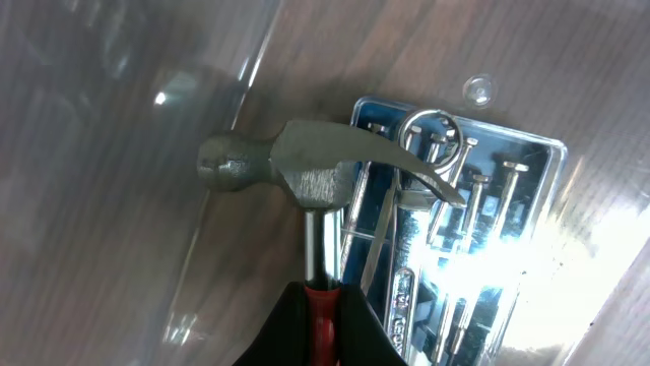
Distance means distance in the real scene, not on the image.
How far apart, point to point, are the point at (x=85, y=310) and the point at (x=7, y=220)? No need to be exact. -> 2 inches
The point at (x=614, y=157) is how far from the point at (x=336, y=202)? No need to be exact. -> 4 inches
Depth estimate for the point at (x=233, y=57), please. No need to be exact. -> 5 inches
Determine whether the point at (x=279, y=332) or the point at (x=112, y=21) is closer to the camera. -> the point at (x=279, y=332)
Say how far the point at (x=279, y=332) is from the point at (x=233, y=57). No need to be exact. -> 4 inches
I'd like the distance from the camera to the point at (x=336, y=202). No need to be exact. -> 3 inches
